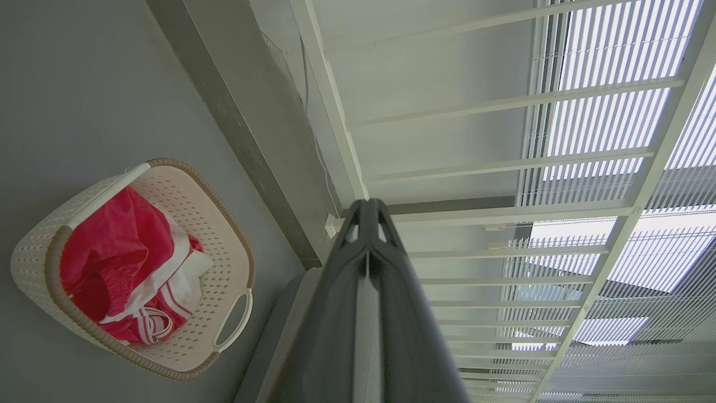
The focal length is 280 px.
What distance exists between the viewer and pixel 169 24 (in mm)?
502

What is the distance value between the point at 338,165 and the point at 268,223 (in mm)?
390

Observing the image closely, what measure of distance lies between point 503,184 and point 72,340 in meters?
1.256

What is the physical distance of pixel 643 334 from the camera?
1.400 meters

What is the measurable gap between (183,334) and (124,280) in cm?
14.4

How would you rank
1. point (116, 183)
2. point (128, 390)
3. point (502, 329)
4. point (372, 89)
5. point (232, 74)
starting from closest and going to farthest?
point (116, 183) → point (128, 390) → point (232, 74) → point (372, 89) → point (502, 329)

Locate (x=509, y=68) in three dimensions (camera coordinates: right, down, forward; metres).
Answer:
(0.474, -0.385, 0.835)

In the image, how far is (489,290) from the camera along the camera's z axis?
123.5 centimetres

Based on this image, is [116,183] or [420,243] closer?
[116,183]

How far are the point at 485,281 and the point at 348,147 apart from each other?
85.8 centimetres

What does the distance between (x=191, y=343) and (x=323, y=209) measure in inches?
24.93

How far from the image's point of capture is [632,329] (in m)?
1.383

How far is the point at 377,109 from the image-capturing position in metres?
0.971

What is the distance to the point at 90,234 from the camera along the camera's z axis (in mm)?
308

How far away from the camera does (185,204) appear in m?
0.437

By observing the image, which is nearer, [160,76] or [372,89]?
[160,76]

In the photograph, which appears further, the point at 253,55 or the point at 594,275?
the point at 594,275

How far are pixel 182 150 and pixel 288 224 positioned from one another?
37.4cm

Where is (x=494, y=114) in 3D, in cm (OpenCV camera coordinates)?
(47.1, -26.8, 93.2)

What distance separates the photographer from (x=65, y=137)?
0.353m

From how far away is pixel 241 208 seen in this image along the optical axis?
687mm

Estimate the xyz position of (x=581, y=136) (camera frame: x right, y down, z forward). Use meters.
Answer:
(0.745, -0.186, 0.882)

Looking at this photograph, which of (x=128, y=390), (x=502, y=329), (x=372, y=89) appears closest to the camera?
(x=128, y=390)
